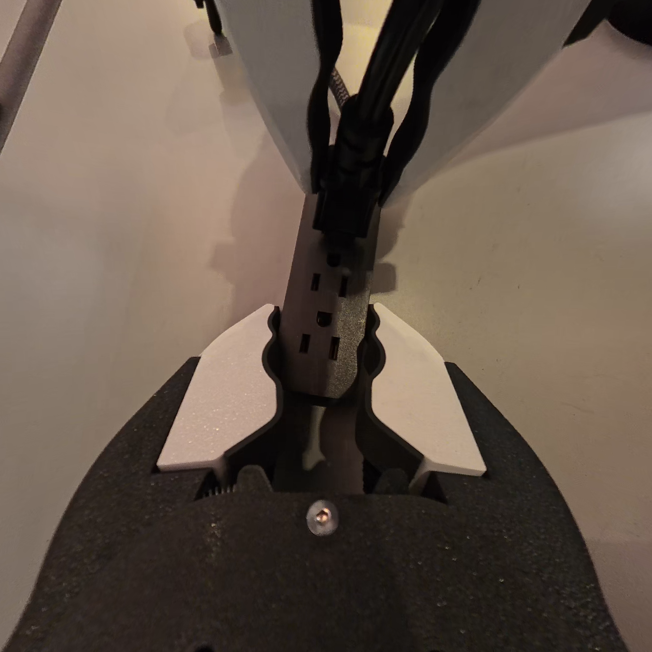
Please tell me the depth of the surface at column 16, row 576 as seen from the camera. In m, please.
About 0.119 m
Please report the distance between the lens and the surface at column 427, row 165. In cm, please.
About 8.3 cm
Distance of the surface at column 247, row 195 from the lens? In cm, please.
About 16.2 cm
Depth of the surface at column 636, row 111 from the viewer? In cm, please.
About 17.9 cm
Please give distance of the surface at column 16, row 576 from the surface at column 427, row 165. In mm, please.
About 231 mm
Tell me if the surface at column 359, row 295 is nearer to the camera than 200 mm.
Yes
